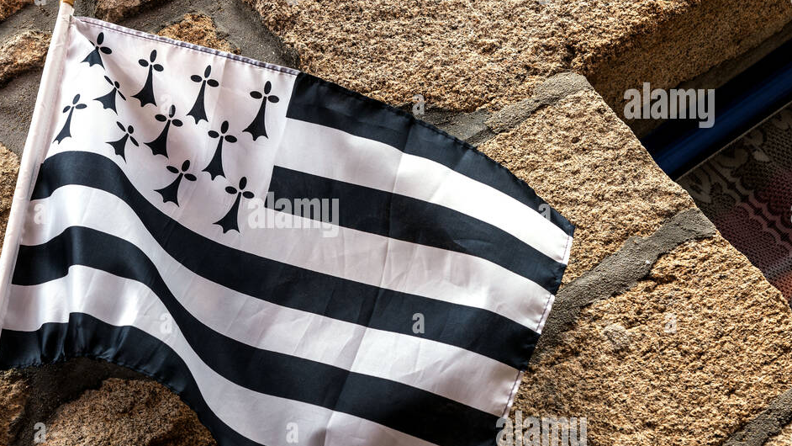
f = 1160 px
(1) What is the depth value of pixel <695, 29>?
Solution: about 1020 millimetres
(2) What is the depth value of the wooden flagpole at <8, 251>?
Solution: about 874 millimetres
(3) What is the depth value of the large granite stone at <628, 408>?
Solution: about 874 millimetres
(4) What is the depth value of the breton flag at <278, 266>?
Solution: about 858 millimetres
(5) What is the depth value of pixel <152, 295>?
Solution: about 865 millimetres
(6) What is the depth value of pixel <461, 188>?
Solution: about 849 millimetres
